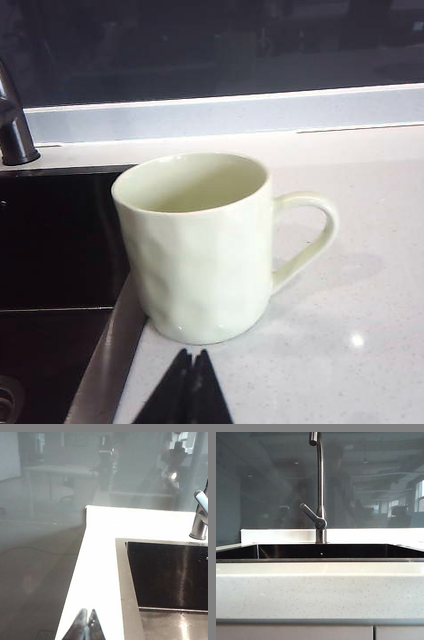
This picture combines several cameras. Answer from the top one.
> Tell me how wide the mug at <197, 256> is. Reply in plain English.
Looks like 122 millimetres.
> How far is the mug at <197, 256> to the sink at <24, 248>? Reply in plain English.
Around 396 millimetres.
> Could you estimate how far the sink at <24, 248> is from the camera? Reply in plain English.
Close to 513 millimetres.
